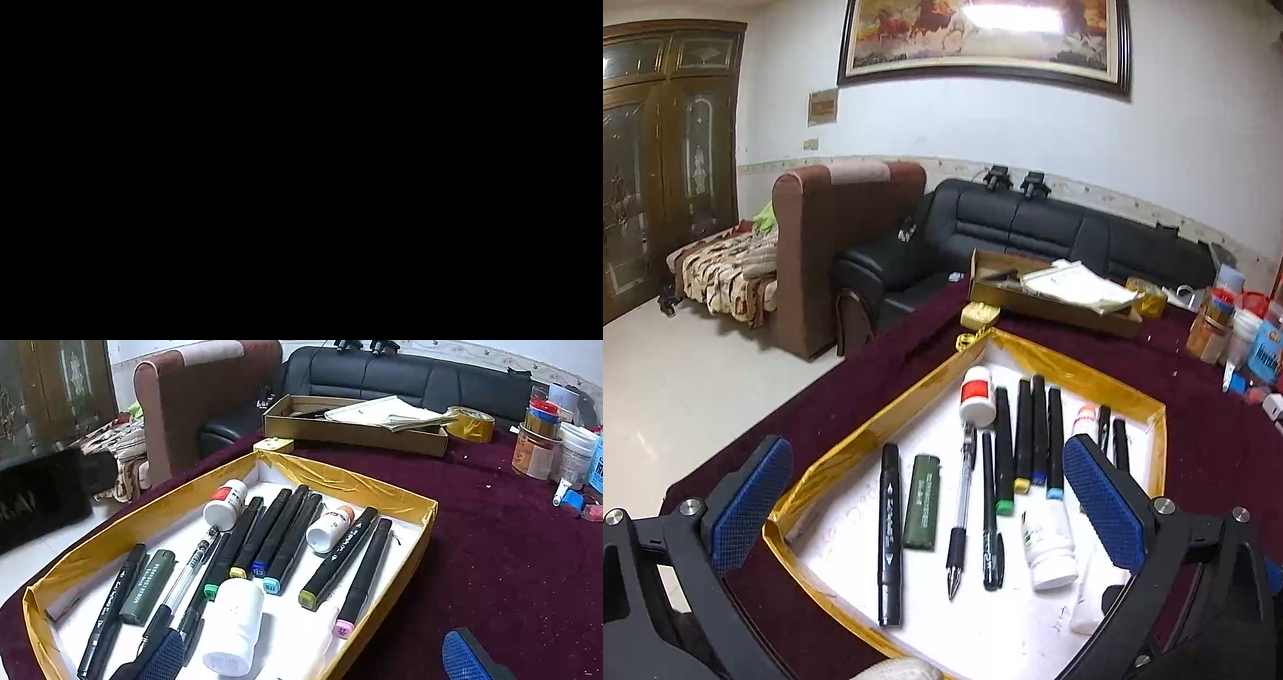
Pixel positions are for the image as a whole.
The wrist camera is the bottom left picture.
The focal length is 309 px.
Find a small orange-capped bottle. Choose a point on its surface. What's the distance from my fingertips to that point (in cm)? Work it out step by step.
Where the fingertips would meet: pixel (312, 628), depth: about 12.9 cm
Small orange-capped bottle: pixel (331, 525), depth: about 26.2 cm
Ahead = object depth - fingertip depth = 26.2 - 12.9 = 13.3 cm
Right of the fingertips: about 1.7 cm
Down from the fingertips: about -5.2 cm
Straight-line distance = sqrt(ahead^2 + right^2 + down^2) = sqrt(13.3^2 + 1.7^2 + (-5.2)^2) = 14.4 cm
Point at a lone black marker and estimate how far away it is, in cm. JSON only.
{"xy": [113, 610], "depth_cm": 19.7}
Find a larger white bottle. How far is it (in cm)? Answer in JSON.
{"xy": [236, 625], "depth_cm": 17.5}
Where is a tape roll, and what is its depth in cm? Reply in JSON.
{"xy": [471, 421], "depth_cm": 52.7}
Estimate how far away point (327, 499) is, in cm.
33.8
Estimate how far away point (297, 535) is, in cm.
27.3
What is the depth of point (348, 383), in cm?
144.2
